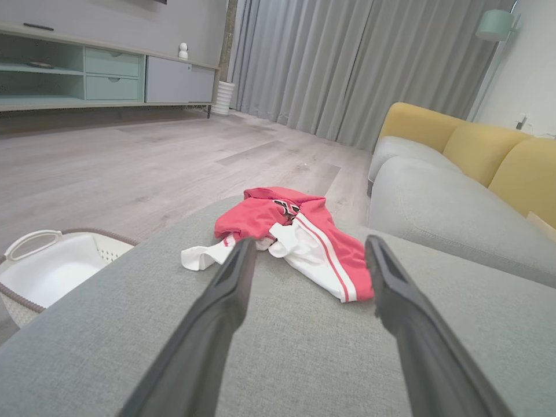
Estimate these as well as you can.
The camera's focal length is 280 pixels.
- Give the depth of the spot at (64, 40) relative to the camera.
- 160.1 cm or so.
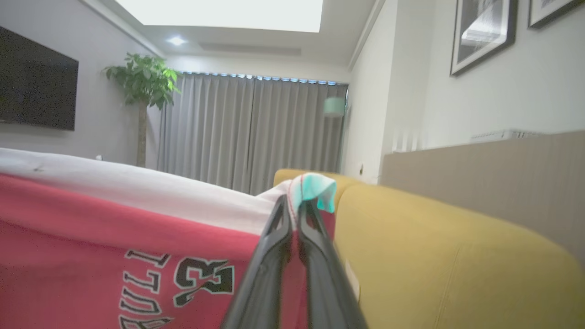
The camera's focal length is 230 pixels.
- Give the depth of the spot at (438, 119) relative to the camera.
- 147.4 cm or so.
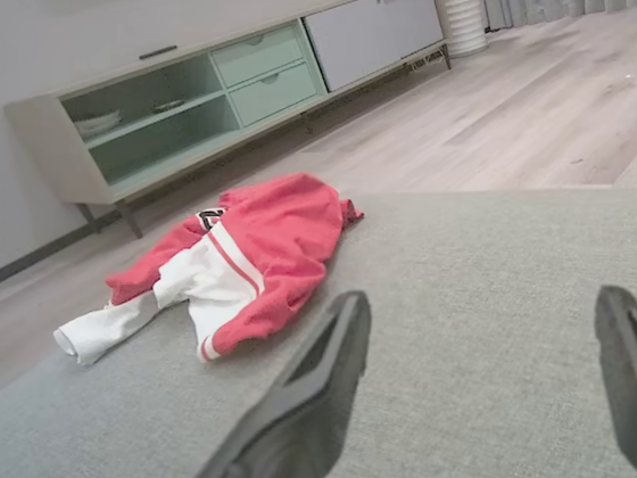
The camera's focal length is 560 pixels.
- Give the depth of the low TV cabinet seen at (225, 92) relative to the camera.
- 230.3 cm or so.
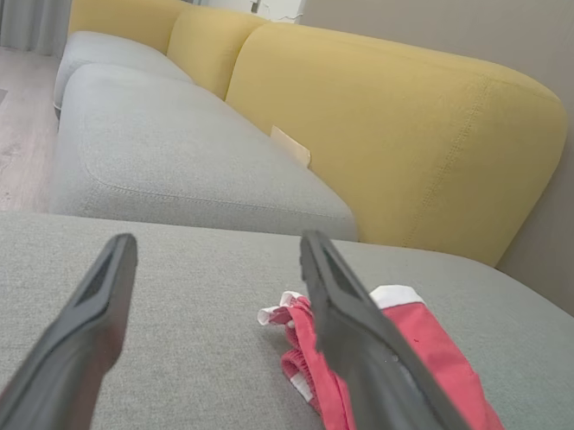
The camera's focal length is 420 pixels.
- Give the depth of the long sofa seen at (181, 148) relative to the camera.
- 78.7 cm or so.
